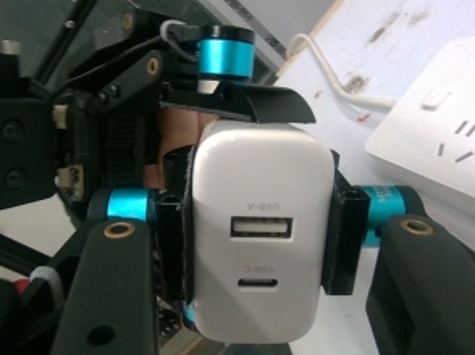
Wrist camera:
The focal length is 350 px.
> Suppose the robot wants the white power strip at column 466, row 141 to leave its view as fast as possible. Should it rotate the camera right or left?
left
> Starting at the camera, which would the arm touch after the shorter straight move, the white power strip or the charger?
the charger
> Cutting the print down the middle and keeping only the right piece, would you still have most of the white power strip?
yes
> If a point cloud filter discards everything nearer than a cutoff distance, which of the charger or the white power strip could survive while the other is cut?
the white power strip
